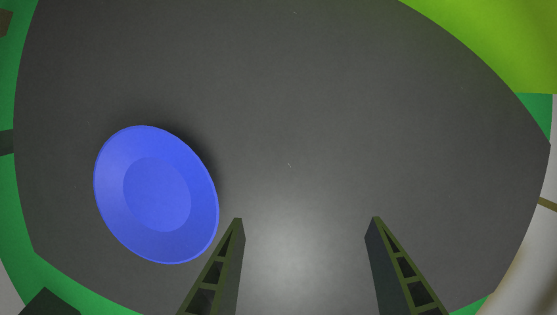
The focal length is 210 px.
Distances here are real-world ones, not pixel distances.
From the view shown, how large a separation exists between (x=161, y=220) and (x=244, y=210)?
105 mm

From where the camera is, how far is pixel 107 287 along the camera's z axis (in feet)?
0.82

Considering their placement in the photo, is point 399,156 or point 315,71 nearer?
point 315,71

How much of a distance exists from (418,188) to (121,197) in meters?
0.39

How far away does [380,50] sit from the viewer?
0.689 ft

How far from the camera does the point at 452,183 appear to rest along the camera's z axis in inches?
10.04

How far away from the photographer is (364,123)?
0.23 metres

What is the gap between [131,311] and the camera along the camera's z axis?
1275mm

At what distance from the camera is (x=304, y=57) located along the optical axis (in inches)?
8.15

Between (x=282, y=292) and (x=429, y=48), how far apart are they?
1.308 ft

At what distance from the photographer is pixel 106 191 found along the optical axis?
202 mm

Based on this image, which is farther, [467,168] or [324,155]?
[467,168]

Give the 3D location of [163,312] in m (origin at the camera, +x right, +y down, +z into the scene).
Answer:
(-0.199, 0.267, 0.264)

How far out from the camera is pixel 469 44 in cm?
41.1

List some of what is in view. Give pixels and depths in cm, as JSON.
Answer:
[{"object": "plate", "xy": [155, 195], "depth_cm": 22.0}]

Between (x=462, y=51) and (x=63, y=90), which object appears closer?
(x=63, y=90)

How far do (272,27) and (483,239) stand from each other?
58.1 centimetres

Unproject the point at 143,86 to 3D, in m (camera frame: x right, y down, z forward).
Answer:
(-0.151, -0.080, 0.198)
